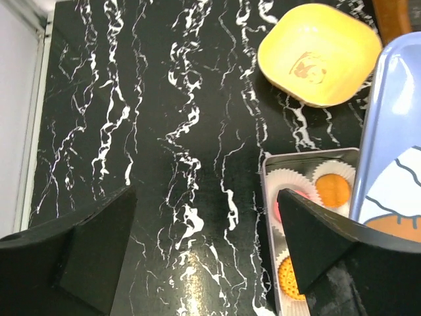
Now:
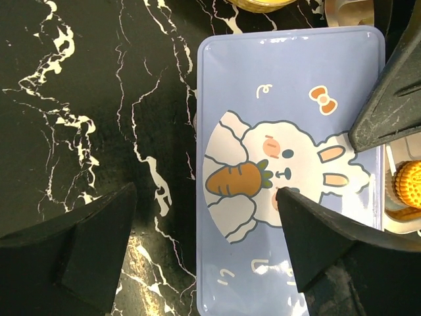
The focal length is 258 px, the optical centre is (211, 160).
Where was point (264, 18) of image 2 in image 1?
[321, 111]
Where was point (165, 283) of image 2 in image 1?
[223, 276]
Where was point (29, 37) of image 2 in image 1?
[176, 112]
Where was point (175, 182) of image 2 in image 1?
[242, 209]
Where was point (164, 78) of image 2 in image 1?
[247, 142]
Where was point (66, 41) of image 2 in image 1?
[194, 115]
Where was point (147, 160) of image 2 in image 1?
[227, 191]
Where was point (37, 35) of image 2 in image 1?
[180, 111]
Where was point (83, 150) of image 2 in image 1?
[191, 178]
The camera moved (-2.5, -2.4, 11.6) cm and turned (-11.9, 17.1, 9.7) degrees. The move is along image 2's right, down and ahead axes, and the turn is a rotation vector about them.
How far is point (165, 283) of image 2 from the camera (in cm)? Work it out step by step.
Same point in image 1: (223, 276)
Lens distortion: small
Corrected for the turn = (223, 276) rotated by (11.9, -17.1, -9.7) degrees = (161, 221)
Parallax in y = 221 - 283 = -62 px
Pixels from centre = 221 - 160 = 61 px
Depth = (focal length × move down - pixels from centre × move ahead) / parallax = (258 × (-2.4) - 61 × 11.6) / (-62) = (-619.2 - 707.6) / (-62) = -1326.8 / (-62) = 21.4 cm
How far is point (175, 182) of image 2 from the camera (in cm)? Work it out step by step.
Same point in image 1: (242, 209)
Lens distortion: small
Corrected for the turn = (242, 209) rotated by (11.9, -17.1, -9.7) degrees = (168, 156)
Parallax in y = 156 - 182 = -26 px
Pixels from centre = 156 - 160 = -4 px
Depth = (focal length × move down - pixels from centre × move ahead) / parallax = (258 × (-2.4) - (-4) × 11.6) / (-26) = (-619.2 - (-46.4)) / (-26) = -572.8 / (-26) = 22.0 cm
